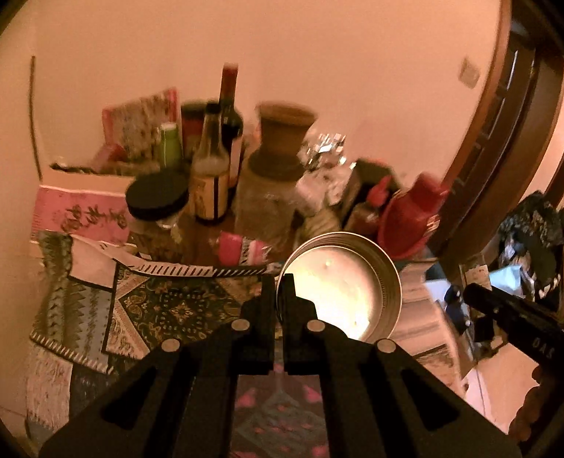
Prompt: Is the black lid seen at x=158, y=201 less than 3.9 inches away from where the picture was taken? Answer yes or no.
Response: No

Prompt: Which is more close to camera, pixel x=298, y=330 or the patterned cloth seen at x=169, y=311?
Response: Pixel x=298, y=330

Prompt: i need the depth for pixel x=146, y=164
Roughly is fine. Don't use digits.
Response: Eighteen inches

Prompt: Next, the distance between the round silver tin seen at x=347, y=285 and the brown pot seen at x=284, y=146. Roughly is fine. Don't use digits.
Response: Eight inches

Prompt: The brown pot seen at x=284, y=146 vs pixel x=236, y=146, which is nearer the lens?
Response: The brown pot seen at x=284, y=146

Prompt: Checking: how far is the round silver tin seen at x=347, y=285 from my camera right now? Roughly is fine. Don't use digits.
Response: Six inches

